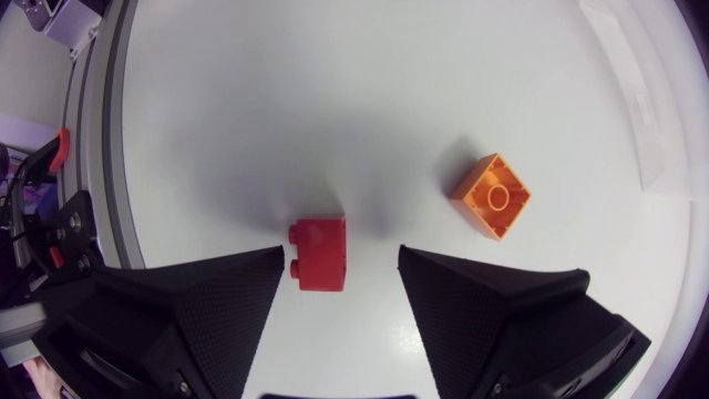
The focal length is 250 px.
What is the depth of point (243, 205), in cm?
13.5
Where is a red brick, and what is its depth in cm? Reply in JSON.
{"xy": [318, 255], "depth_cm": 10.2}
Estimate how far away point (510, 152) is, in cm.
12.9
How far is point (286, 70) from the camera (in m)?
0.137
